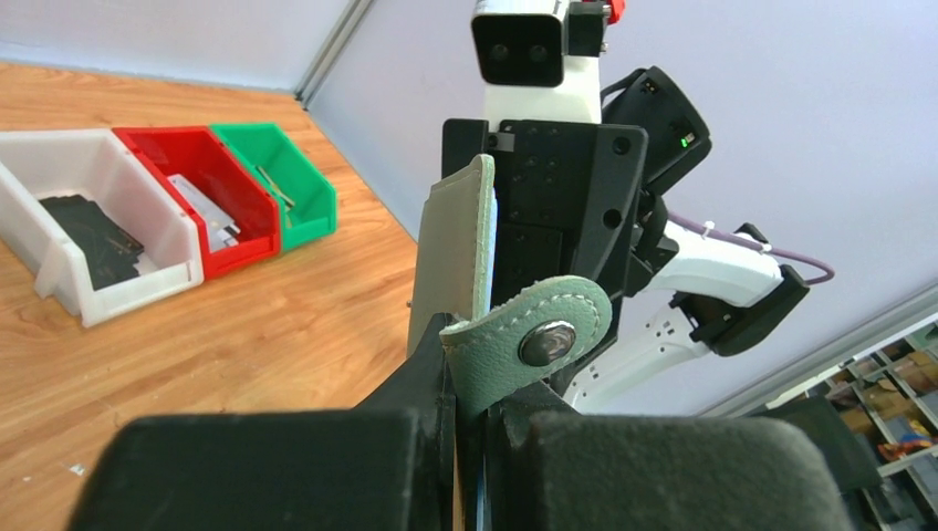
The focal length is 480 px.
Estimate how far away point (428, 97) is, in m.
0.929
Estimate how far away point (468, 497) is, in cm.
9.0
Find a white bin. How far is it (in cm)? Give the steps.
Location: (56, 163)
Edge pixels: (59, 130), (128, 311)
Apparent size = √((128 - 59)² + (311 - 130)²) = 194 px
Actual size ≈ 19.1 cm
Depth = focal length × actual size / apparent size = 480 × 19.1 / 194 = 47.3 cm
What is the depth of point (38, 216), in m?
0.391
